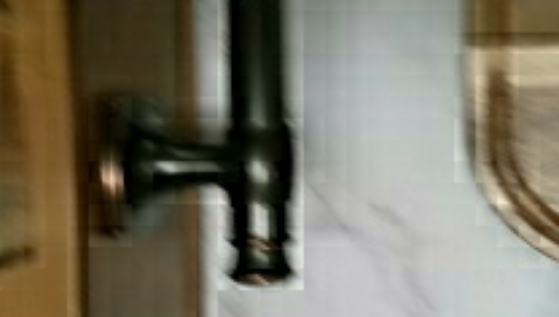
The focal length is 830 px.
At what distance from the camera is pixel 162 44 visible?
0.344 metres

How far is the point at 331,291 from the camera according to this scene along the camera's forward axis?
1.215 ft

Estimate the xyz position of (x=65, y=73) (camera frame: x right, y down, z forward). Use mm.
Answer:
(-66, -26, 258)

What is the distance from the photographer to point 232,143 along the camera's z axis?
291mm

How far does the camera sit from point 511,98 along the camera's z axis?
1.098 ft

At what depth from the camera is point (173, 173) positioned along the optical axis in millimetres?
294

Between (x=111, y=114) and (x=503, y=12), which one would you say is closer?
(x=111, y=114)

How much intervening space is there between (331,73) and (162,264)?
111 millimetres

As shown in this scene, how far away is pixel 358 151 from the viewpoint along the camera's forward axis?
1.198 ft

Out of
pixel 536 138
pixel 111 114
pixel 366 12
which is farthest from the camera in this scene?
pixel 366 12

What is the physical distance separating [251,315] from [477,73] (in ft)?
0.485

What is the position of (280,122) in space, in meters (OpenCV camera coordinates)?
(0.000, -0.013, 0.288)

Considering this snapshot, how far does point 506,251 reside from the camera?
13.87 inches

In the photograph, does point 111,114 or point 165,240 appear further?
point 165,240

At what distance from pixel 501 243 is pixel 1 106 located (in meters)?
0.212

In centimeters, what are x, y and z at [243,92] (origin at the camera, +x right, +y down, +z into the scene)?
(-1.3, -2.3, 28.9)

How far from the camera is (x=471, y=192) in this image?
13.95 inches

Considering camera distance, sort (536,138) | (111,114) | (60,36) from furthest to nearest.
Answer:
(536,138)
(111,114)
(60,36)

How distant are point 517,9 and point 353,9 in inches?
2.76

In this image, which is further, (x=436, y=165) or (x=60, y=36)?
(x=436, y=165)

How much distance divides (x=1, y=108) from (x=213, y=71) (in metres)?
0.142

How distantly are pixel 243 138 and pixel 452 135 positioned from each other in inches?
4.32

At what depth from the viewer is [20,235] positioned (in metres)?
0.253
